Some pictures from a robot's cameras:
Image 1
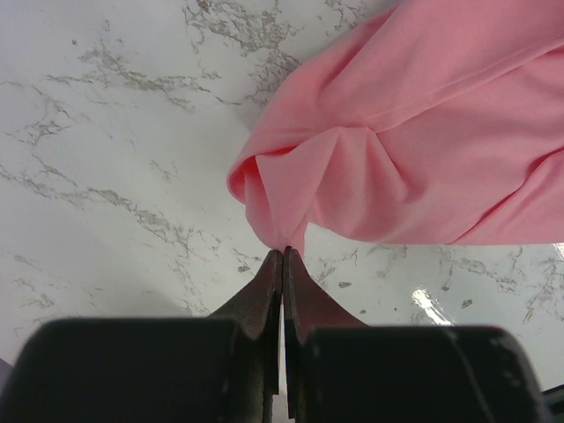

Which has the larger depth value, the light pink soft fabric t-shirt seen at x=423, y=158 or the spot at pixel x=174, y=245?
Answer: the spot at pixel x=174, y=245
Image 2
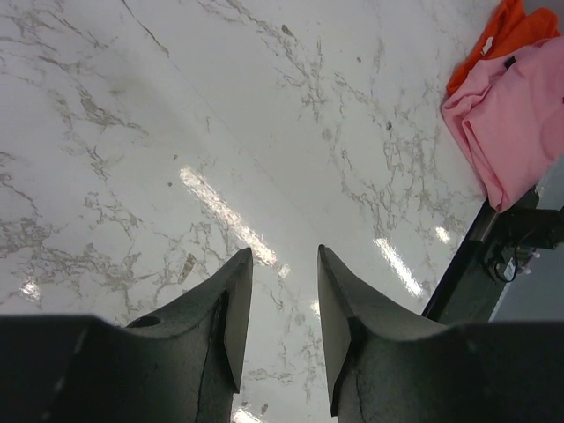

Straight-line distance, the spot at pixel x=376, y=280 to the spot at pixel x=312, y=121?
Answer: Around 20.4 cm.
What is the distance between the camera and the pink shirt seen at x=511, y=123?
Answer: Looks like 47.5 cm.
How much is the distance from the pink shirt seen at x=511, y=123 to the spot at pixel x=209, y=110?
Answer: They're about 42.0 cm apart.
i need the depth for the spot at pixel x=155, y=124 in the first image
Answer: It's 24.2 cm away.
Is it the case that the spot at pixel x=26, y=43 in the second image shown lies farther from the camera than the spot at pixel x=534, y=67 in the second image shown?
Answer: No
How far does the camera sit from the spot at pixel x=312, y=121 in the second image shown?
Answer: Its depth is about 35.2 cm.
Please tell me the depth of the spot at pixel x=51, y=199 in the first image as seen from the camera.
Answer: 27.5 cm.
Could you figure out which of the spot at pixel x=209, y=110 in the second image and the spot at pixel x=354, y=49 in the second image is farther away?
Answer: Looks like the spot at pixel x=354, y=49 in the second image.
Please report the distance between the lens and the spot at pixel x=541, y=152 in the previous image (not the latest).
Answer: Maybe 21.2 cm.
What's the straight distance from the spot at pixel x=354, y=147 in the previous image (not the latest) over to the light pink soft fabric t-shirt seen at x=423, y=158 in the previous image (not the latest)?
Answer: Approximately 4.5 cm.
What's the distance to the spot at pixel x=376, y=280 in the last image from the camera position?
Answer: Approximately 41.8 cm.
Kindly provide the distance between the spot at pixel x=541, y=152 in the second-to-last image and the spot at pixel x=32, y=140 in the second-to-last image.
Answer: ~35.0 cm
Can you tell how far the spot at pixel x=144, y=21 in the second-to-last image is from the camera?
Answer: Close to 21.4 cm.
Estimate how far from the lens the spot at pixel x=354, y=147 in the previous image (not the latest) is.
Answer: That's 22.1 cm.
